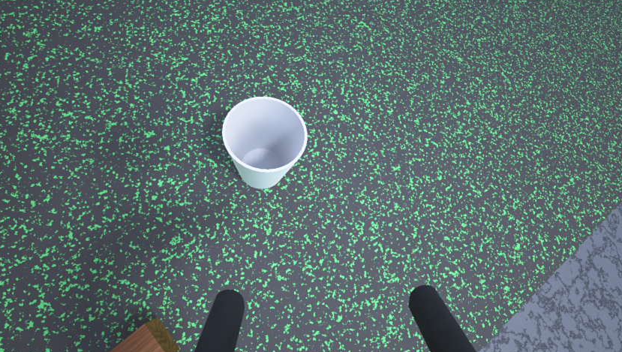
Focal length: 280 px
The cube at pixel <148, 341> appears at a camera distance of 0.274 m.
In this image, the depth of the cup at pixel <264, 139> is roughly 0.389 m.
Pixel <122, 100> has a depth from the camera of 0.392 m.
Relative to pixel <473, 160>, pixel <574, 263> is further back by 0.742 m.
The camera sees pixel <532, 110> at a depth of 0.564 m.
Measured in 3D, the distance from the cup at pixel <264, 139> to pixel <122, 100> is 0.210 m.
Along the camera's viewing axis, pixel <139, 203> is 0.353 m out.
